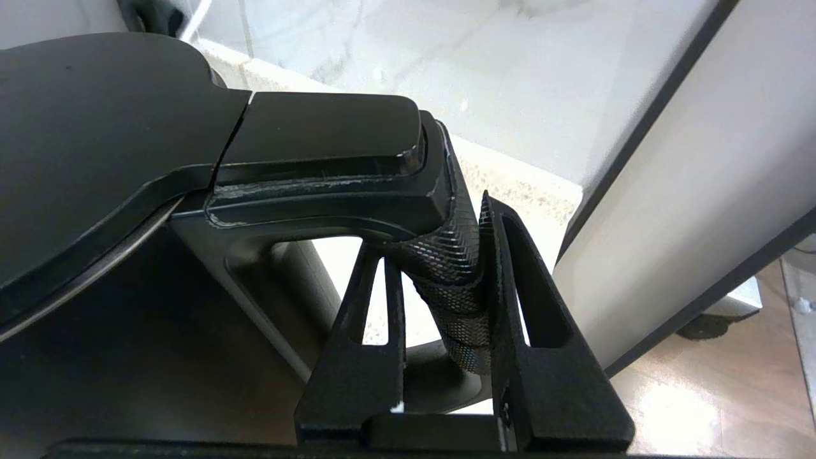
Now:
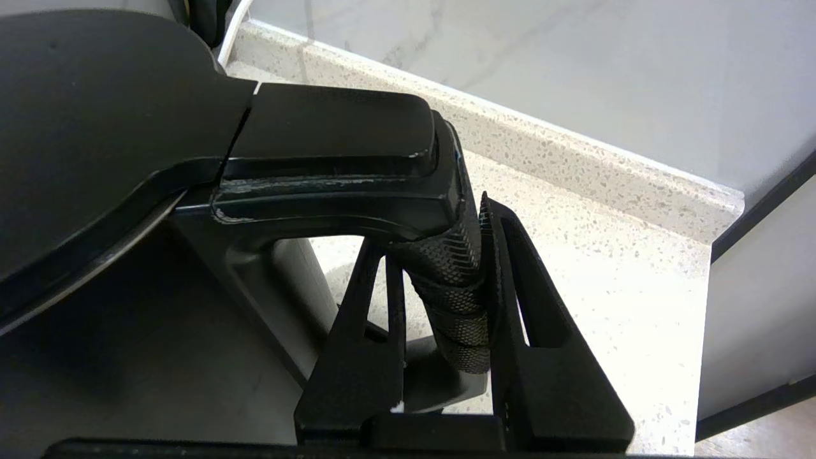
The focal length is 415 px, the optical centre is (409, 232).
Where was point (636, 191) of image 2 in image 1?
[507, 186]
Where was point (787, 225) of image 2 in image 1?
[617, 212]
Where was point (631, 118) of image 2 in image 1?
[498, 129]
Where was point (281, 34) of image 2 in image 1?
[226, 52]
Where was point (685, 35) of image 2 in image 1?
[521, 69]
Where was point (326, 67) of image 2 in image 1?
[264, 82]
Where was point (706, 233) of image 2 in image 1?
[559, 218]
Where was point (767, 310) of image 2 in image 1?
[620, 281]
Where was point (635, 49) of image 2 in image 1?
[491, 77]
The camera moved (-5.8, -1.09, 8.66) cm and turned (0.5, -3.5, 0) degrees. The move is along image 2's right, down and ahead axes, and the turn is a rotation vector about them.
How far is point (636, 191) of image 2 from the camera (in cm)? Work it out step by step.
Same point in image 1: (507, 186)
Lens distortion: small
Corrected for the turn = (507, 186) rotated by (-0.5, 3.5, 0) degrees = (534, 189)
Shift in x = 534 − 636 = -102 px
Pixels from centre = 534 − 409 = 125 px
Depth = (focal length × move right − pixels from centre × move ahead) / shift = (415 × (-5.8) − 125 × 8.66) / (-102) = (-2407 − 1082.5) / (-102) = -3489.5 / (-102) = 34.2 cm
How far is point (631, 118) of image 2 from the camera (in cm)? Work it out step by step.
Same point in image 1: (498, 129)
Lens distortion: small
Corrected for the turn = (498, 129) rotated by (-0.5, 3.5, 0) degrees = (525, 131)
Shift in x = 525 − 631 = -106 px
Pixels from centre = 525 − 409 = 116 px
Depth = (focal length × move right − pixels from centre × move ahead) / shift = (415 × (-5.8) − 116 × 8.66) / (-106) = (-2407 − 1004.56) / (-106) = -3411.56 / (-106) = 32.2 cm
